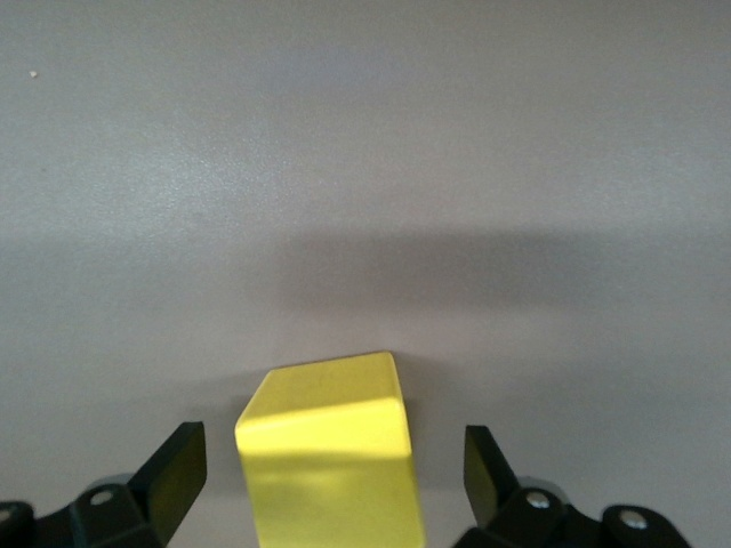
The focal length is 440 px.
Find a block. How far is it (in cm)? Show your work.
Position in the image: (323, 442)
Edges: (245, 474), (411, 448)
Span in pixels = sqrt((411 - 245)^2 + (474 - 448)^2) = 168 px
Actual span: about 4.9 cm
Distance from the camera = focal length * actual span / span in pixels = 440 * 4.9 / 168 = 12.8 cm
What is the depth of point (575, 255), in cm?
17.0
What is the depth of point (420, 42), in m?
0.160
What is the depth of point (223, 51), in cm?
16.0
